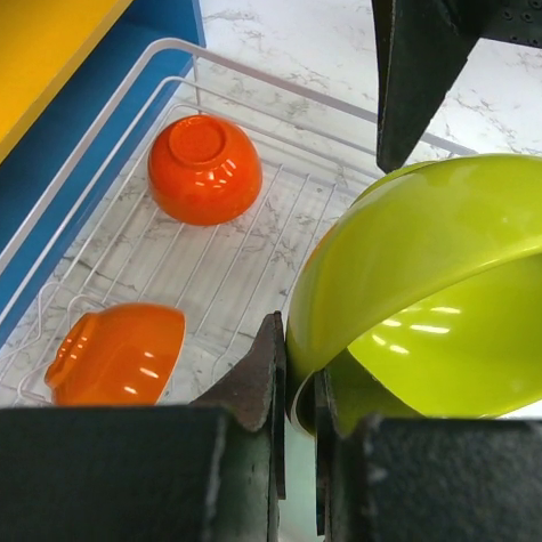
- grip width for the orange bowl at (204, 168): 3.9 in.
